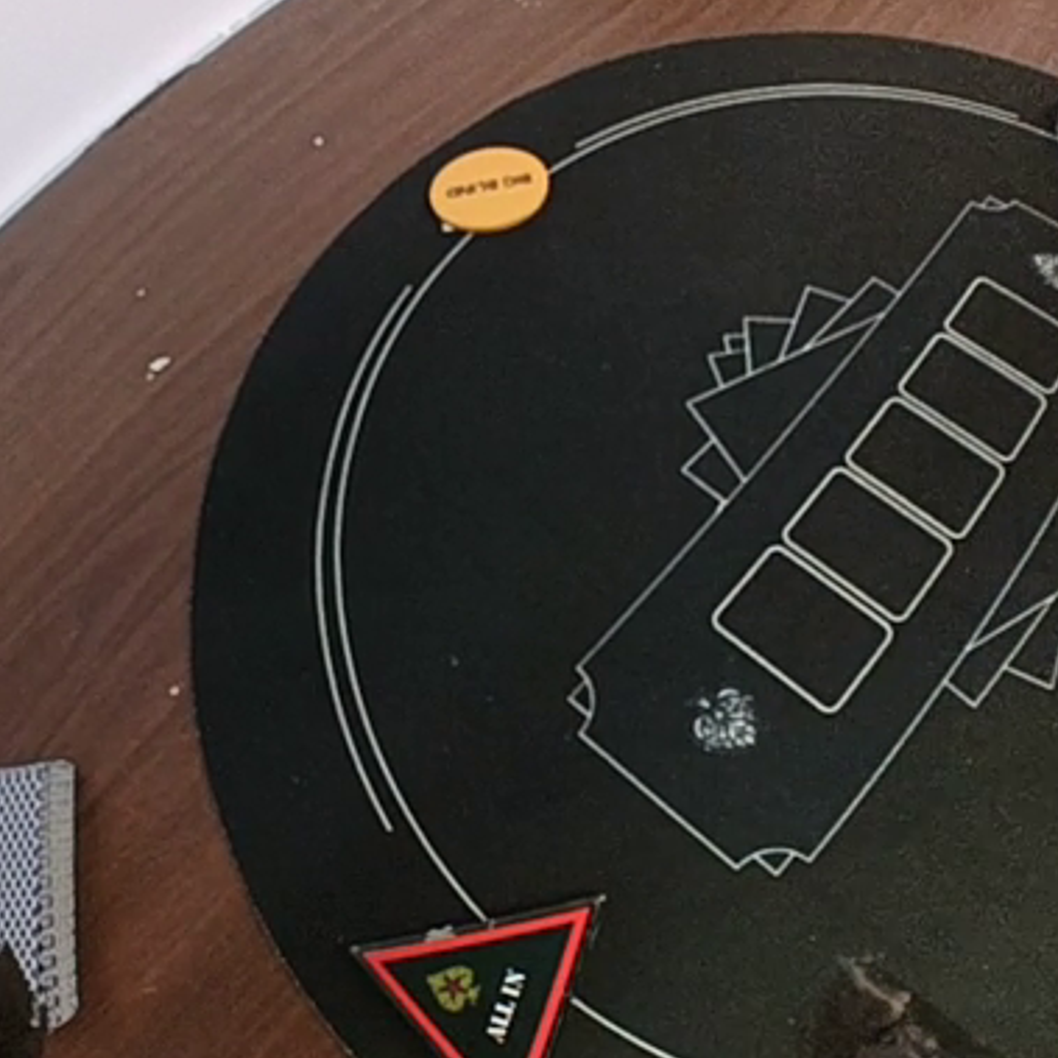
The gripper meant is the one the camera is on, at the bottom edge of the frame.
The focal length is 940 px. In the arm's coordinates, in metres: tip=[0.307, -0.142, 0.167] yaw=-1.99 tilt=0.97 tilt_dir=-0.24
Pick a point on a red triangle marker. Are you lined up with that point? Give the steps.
Red triangle marker: at (481, 986)
Going straight down, the gripper lands at: (564, 1028)
Error right in the picture ≈ -0.021 m
Error up in the picture ≈ 0.012 m
Picture right, in the arm's axes = (cos(yaw), sin(yaw)) = (cos(-1.99), sin(-1.99)) = (-0.407, -0.913)
Picture up, in the arm's axes = (-sin(yaw), cos(yaw)) = (0.913, -0.407)
Move = error right × picture right + error up × picture up = -0.021 × (-0.407, -0.913) + 0.012 × (0.913, -0.407) = (0.020, 0.014) m
New position = tip + move = (0.307, -0.142) + (0.020, 0.014) = (0.327, -0.128) m
Distance to move = √(0.020² + 0.014²) = 0.024 m
Lined up (within 0.02 m)? 0.024 ≥ 0.02, so no
